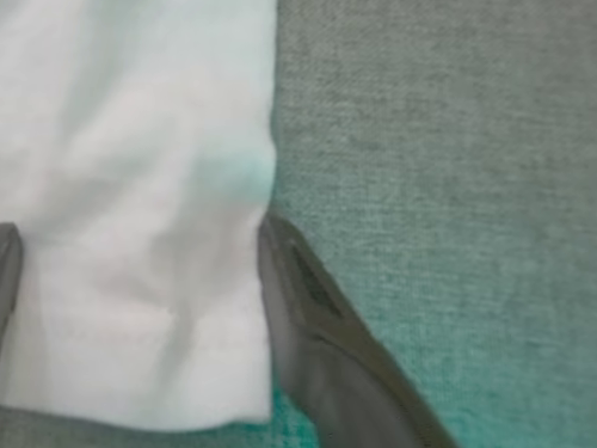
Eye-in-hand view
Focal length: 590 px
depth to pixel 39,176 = 9.4 cm.
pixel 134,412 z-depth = 8.9 cm.
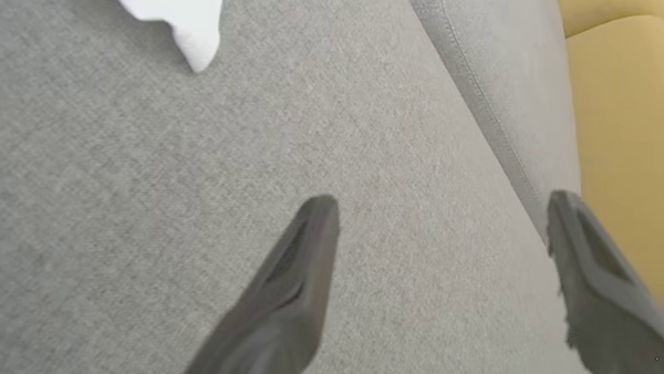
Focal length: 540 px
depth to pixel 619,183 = 101.3 cm.
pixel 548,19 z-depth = 111.5 cm.
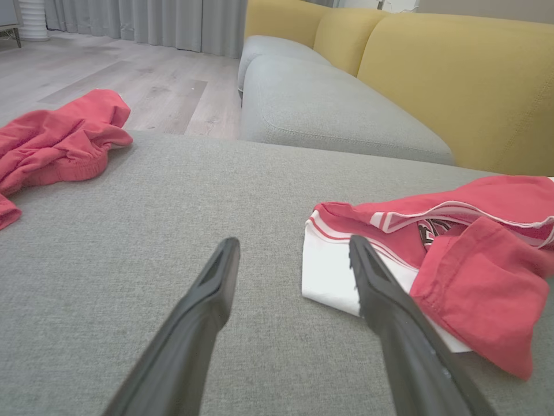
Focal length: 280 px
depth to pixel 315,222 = 26.4 cm.
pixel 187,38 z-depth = 335.6 cm.
